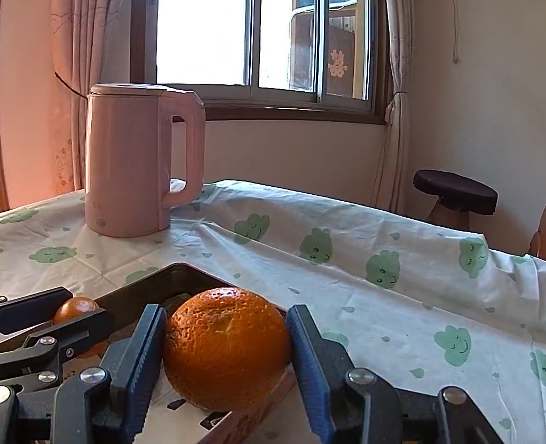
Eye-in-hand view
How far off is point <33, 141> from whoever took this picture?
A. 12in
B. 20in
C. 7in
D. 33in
D. 33in
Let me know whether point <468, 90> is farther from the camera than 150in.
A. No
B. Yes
A. No
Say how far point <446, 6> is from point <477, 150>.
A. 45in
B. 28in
A. 45in
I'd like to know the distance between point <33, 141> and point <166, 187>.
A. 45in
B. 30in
B. 30in
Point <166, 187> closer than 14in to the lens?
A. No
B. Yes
A. No
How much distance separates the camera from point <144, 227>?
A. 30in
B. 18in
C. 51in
B. 18in
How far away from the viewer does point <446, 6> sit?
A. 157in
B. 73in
B. 73in
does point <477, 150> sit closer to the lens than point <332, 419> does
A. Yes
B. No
B. No
